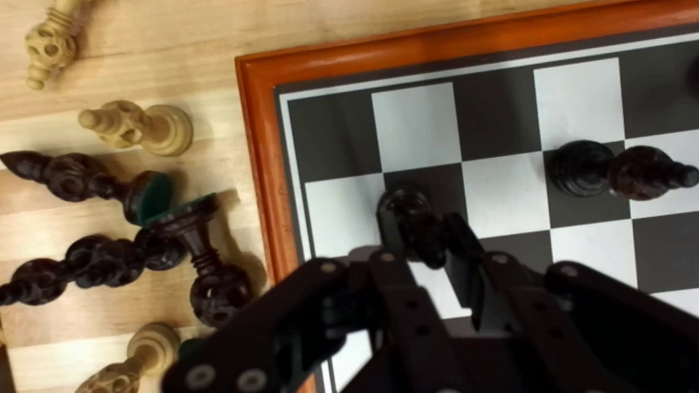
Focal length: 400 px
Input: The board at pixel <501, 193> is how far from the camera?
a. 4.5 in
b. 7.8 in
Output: b. 7.8 in
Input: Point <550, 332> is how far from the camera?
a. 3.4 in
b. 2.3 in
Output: a. 3.4 in
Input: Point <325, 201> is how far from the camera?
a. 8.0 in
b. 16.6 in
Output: a. 8.0 in
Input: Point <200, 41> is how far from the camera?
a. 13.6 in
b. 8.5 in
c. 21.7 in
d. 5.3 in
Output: b. 8.5 in
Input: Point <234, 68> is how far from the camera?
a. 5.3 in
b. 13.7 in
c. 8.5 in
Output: c. 8.5 in
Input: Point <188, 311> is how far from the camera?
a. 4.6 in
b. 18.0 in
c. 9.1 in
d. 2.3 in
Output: c. 9.1 in
